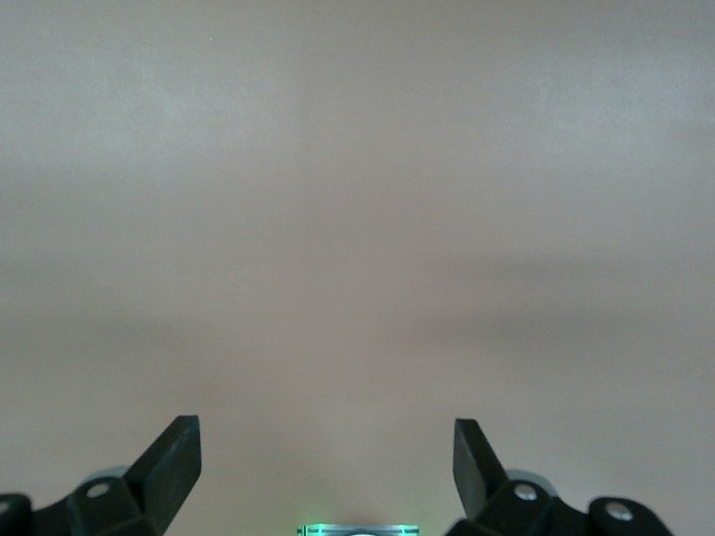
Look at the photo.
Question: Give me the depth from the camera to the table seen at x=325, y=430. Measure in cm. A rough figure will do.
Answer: 64

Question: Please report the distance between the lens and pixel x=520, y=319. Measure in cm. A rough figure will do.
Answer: 60

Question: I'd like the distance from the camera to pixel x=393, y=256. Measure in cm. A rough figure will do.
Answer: 58

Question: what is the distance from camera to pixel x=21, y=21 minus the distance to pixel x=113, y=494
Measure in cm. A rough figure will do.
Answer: 40

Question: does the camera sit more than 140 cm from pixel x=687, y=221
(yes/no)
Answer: No.

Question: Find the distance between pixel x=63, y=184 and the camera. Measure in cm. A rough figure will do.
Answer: 56

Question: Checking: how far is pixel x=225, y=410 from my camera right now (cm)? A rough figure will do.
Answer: 63

